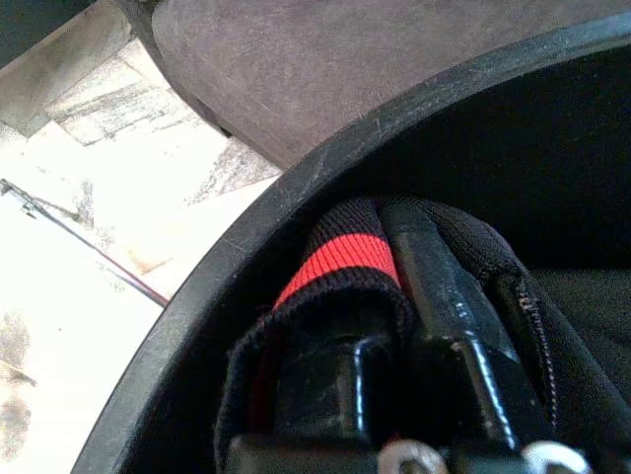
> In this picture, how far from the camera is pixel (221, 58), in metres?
Roughly 0.605m.
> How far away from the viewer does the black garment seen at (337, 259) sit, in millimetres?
Around 66mm.
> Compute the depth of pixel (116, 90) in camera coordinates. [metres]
Roughly 1.199m.
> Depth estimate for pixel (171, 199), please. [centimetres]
Maybe 100.1cm.
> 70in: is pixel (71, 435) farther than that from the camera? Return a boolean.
false
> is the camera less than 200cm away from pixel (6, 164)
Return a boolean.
true
